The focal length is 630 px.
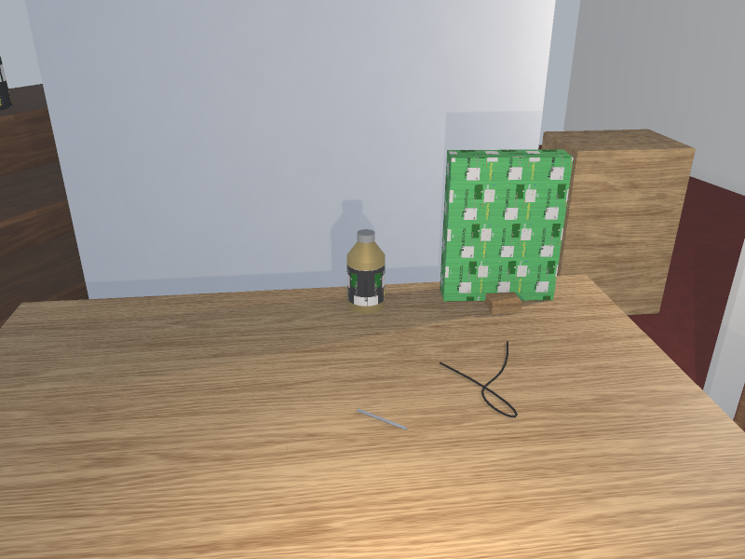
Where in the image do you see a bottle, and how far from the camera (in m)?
[366,275], 1.045 m

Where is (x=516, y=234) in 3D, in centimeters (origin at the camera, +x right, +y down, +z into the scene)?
(24.4, -7.7, 106.7)

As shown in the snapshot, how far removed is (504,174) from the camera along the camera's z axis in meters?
1.021

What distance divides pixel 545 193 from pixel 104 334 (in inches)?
29.66

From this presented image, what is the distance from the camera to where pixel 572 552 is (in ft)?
2.055

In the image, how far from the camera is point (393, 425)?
0.806 meters

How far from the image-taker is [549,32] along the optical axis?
4.447ft

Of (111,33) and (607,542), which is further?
(111,33)

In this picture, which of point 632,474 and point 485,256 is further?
point 485,256

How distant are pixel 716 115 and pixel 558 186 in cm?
413.0

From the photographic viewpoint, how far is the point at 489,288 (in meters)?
1.109

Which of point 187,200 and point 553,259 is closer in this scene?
point 553,259

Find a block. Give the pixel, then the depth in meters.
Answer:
[503,303], 1.069 meters

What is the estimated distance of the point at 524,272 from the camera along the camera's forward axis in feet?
3.602

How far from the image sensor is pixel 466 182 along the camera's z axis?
1025 millimetres

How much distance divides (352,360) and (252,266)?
636 mm

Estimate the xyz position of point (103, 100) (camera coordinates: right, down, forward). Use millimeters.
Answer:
(-560, -374, 1308)

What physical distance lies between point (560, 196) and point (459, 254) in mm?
192

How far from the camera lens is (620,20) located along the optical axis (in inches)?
205.49
